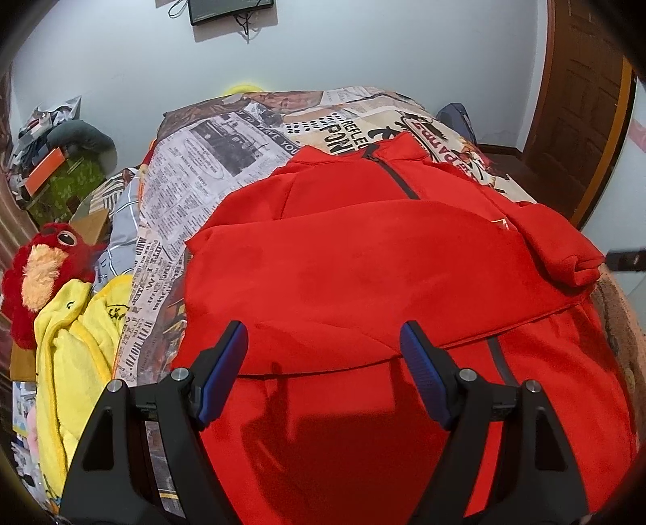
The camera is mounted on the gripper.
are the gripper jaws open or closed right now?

The jaws are open, with a wide gap between the two tips.

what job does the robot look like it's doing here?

It looks like it's handling or folding clothing.

How far off is the newspaper-print cover seen at (194,190) from whoever took this picture in centimeters? A rough figure will do.

35cm

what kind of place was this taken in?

It's an indoor room with pale walls and a brown door, and it looks like a bedroom.

